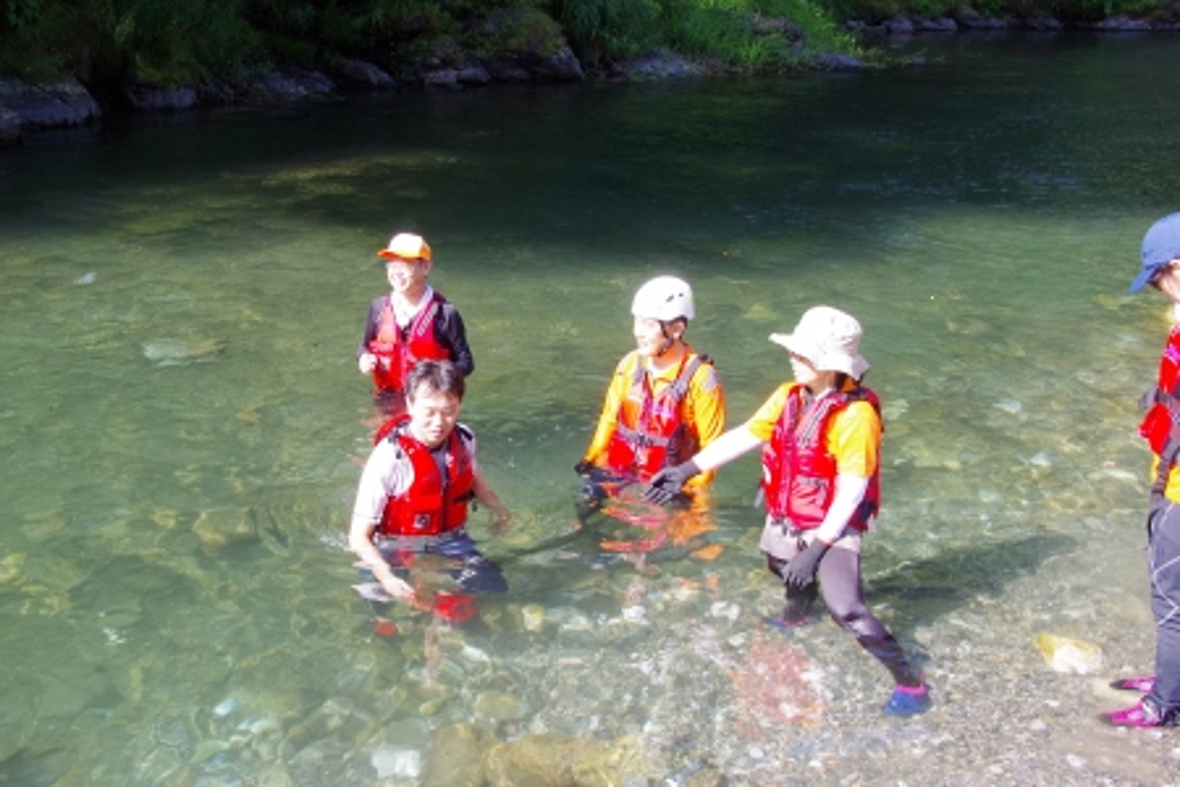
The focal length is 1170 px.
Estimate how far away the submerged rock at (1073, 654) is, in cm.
528.7
